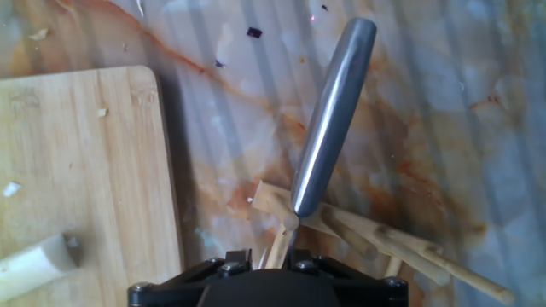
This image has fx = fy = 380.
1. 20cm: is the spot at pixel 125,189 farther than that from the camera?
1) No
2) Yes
2)
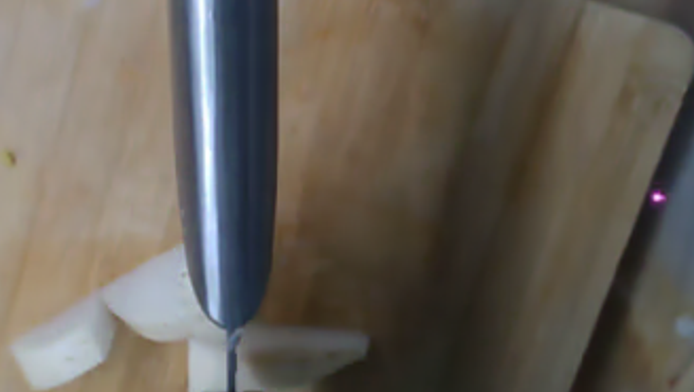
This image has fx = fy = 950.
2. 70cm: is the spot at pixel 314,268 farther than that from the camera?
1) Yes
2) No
2)
